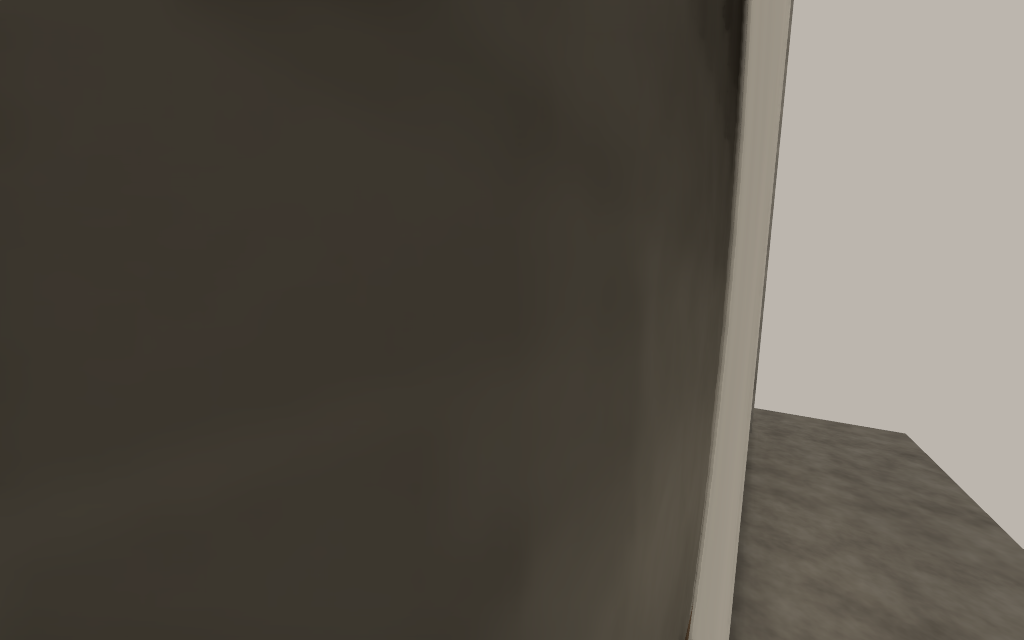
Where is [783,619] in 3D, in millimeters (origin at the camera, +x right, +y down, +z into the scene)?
(1117, 1232, 1650)

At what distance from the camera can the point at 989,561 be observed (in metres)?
2.071

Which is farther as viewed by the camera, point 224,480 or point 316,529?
point 316,529

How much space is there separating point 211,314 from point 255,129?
56mm

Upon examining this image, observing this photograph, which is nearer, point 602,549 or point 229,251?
point 229,251

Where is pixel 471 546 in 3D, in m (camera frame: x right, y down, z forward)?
(-0.024, 0.132, 0.233)

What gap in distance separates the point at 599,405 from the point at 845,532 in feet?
9.276

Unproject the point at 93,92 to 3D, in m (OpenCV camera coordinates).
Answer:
(-0.094, -0.051, 0.090)

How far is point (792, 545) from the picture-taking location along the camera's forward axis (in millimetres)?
2138

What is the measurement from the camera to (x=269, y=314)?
126mm

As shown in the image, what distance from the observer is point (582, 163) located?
0.322 meters

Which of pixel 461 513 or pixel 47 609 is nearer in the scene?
pixel 47 609

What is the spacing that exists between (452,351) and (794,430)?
480.1cm

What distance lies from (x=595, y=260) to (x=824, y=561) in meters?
2.569

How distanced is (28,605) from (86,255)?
0.256ft

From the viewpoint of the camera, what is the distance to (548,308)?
11.49 inches

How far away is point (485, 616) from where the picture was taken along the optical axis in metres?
0.252

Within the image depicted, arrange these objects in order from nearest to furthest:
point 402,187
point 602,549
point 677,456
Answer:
point 402,187
point 602,549
point 677,456

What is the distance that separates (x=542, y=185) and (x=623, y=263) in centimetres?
19.8

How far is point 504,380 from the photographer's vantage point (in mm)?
249

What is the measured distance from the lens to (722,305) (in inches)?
62.29

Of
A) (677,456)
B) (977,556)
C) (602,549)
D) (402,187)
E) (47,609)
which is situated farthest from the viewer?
(977,556)

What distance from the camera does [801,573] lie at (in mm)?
1926
